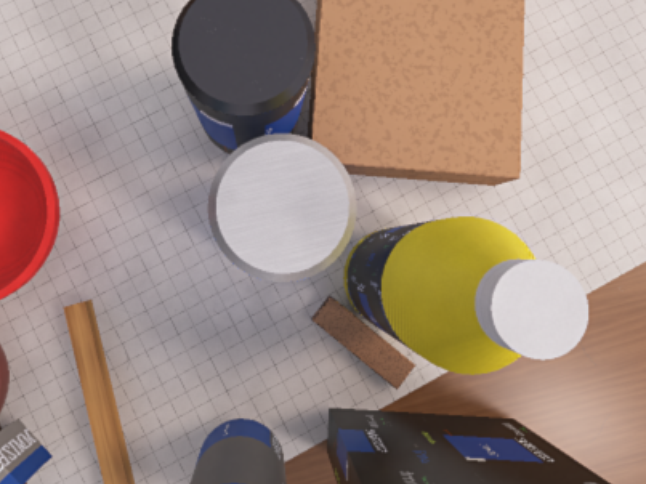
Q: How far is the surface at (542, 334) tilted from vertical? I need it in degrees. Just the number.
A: 90
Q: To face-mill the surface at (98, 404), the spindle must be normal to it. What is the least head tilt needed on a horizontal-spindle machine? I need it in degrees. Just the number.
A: 89
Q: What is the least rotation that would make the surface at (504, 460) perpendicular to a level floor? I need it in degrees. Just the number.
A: 0
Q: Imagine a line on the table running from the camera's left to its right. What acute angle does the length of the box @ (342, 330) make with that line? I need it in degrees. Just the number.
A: 39
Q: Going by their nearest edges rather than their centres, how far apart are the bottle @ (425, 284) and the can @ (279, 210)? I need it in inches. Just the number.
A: 0.8
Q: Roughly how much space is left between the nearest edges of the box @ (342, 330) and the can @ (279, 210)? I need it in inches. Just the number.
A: 1.0
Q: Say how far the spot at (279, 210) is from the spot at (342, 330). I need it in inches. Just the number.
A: 5.4
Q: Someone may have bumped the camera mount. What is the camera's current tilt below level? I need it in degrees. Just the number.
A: 84
